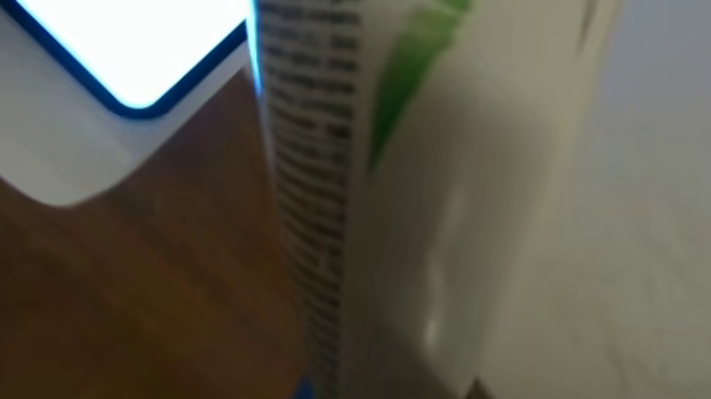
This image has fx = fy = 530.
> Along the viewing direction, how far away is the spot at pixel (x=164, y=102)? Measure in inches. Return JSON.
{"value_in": 8.1}
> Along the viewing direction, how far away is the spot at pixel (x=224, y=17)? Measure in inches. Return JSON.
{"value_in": 8.5}
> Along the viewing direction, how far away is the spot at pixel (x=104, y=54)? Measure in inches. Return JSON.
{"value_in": 7.5}
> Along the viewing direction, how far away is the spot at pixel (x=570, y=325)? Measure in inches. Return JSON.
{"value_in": 14.9}
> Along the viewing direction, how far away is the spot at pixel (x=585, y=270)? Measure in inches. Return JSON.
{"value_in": 13.1}
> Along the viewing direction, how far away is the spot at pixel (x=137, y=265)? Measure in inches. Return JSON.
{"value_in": 10.3}
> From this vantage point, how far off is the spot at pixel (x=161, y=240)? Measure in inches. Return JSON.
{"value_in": 10.8}
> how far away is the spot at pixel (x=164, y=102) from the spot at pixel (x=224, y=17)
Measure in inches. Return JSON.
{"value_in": 1.7}
